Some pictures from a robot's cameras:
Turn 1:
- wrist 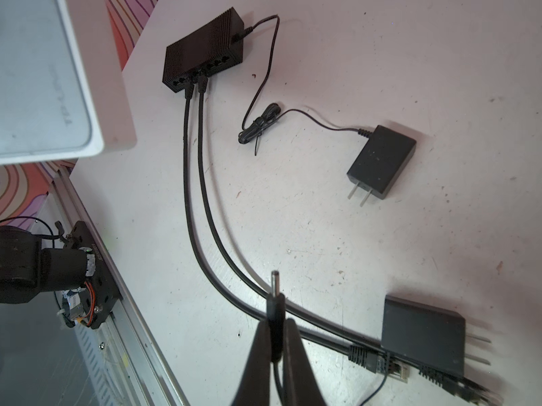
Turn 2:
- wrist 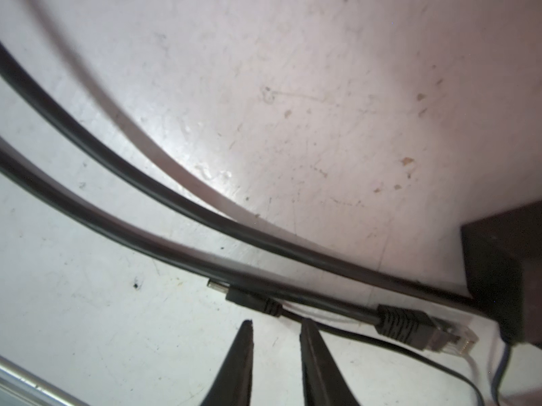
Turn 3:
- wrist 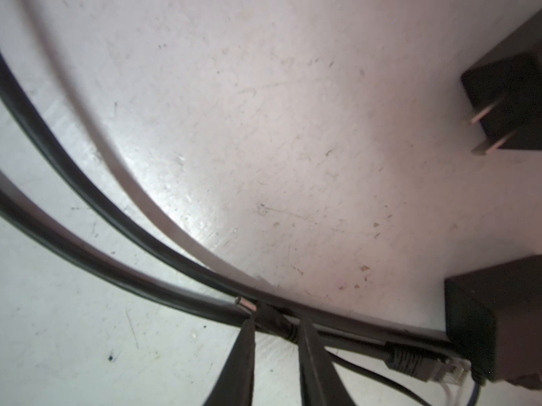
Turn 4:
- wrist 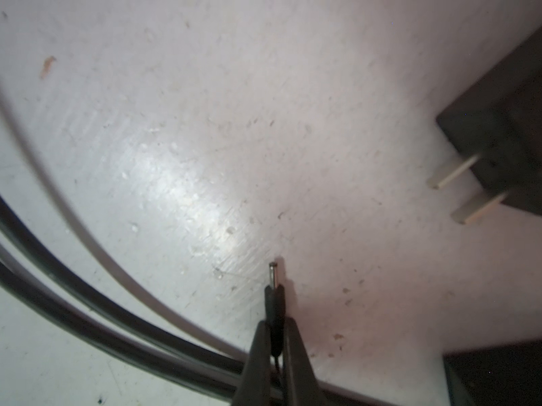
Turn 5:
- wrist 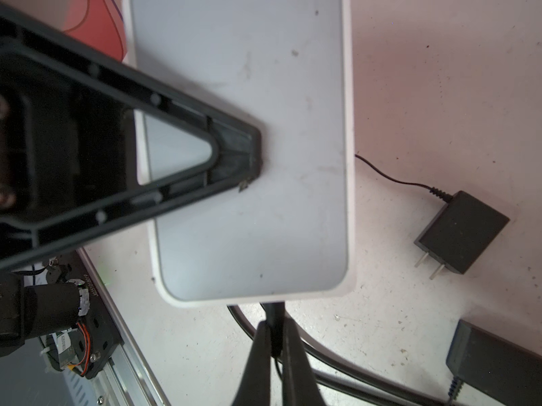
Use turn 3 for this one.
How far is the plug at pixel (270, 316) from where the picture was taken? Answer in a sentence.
The plug at pixel (270, 316) is at a depth of 105 mm.
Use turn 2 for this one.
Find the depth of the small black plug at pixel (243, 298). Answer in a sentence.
The distance from the camera to the small black plug at pixel (243, 298) is 104 mm.
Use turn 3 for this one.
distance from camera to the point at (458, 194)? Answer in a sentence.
The camera's distance to the point at (458, 194) comes out to 101 mm.
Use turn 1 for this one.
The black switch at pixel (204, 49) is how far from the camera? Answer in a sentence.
In camera coordinates, the black switch at pixel (204, 49) has a depth of 335 mm.
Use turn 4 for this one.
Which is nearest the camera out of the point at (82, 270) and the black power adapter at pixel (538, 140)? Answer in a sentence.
Of the point at (82, 270) and the black power adapter at pixel (538, 140), the lower depth value goes to the black power adapter at pixel (538, 140).
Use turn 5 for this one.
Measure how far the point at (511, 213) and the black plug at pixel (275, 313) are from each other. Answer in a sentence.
The distance of the point at (511, 213) from the black plug at pixel (275, 313) is about 206 mm.
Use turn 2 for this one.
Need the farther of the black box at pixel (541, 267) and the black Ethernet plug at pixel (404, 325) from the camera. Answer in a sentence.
Comparing how far the black box at pixel (541, 267) and the black Ethernet plug at pixel (404, 325) are from the camera, the farther is the black Ethernet plug.
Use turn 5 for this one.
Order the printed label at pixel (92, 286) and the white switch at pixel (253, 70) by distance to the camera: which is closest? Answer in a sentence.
Measured from the camera, the closer of the printed label at pixel (92, 286) and the white switch at pixel (253, 70) is the white switch.
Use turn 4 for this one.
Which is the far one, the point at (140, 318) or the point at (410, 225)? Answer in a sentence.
Comparing how far the point at (140, 318) and the point at (410, 225) are from the camera, the farther is the point at (140, 318).
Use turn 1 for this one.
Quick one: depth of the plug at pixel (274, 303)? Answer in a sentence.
The distance between the lens and the plug at pixel (274, 303) is 94 mm.
